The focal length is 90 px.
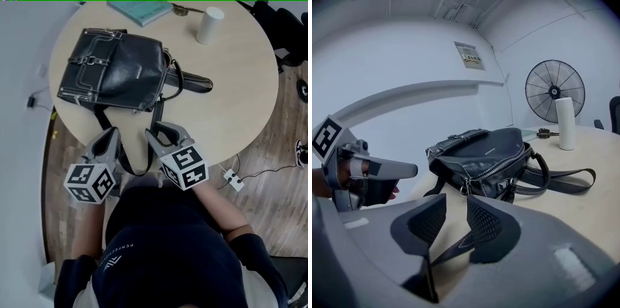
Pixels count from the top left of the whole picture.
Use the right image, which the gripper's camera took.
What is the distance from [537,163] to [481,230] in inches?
10.15

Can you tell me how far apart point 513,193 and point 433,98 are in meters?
1.106

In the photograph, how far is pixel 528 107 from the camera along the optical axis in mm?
1193

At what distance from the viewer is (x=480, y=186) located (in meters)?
0.155

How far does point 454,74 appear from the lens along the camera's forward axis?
2.750ft

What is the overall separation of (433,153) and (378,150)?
81.6cm

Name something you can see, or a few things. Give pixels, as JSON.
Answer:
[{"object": "strap", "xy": [453, 253]}]

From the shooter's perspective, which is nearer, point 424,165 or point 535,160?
point 535,160

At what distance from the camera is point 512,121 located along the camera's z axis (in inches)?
58.49

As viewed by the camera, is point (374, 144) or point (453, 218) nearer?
point (453, 218)

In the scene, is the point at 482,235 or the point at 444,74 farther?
the point at 444,74

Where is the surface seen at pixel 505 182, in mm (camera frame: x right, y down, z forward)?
(76, 53, 163)

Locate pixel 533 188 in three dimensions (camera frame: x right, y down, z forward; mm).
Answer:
(126, 64, 146)

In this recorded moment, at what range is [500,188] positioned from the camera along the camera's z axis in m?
0.161

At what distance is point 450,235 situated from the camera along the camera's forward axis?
12.8 cm

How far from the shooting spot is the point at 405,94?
2.357 feet

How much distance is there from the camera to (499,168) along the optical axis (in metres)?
0.156

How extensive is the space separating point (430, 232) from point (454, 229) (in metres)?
0.086
